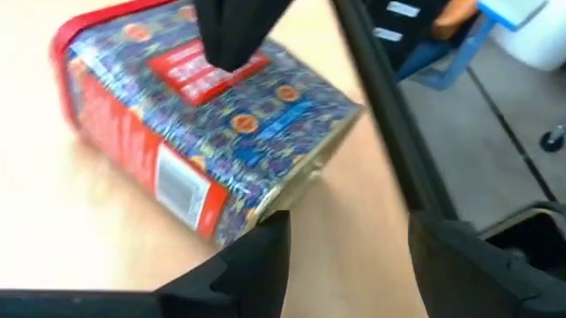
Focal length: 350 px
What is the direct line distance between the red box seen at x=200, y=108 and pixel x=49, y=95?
8 centimetres

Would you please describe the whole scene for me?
A rectangular container with a colourful blue and red pattern lies on a light wooden tabletop, with dark gripper parts around it. Beyond the dark edge of the table, a grey floor is visible, along with some blurry blue and white items. The picture is somewhat blurred.

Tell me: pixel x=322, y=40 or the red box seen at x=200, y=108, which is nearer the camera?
the red box seen at x=200, y=108

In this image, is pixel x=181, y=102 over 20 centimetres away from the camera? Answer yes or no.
no

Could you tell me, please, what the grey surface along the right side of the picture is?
The floor.

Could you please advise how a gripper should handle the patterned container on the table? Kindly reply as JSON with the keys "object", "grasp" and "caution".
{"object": "patterned container", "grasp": "close the fingers evenly on two opposite sides", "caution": "use gentle force to avoid denting it, and keep it level in case it is open or has contents"}

